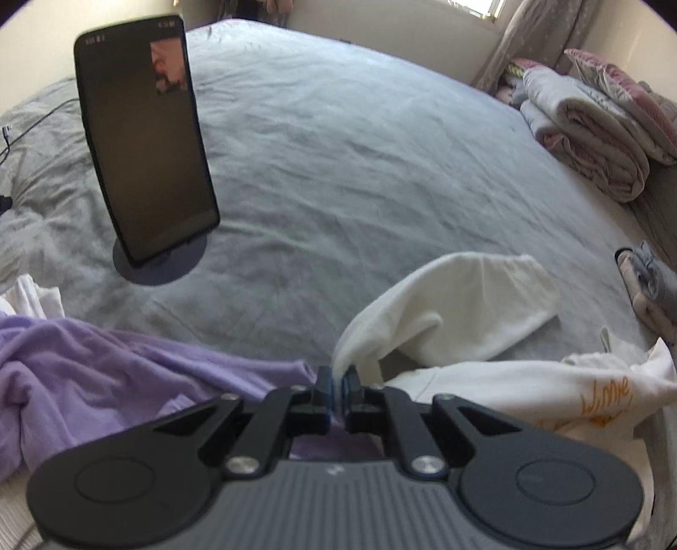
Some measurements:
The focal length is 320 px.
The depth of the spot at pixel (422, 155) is 44cm.
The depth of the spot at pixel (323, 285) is 25cm.
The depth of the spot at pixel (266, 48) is 76cm.
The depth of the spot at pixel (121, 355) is 16cm.
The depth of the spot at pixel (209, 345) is 20cm.
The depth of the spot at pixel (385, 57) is 106cm.
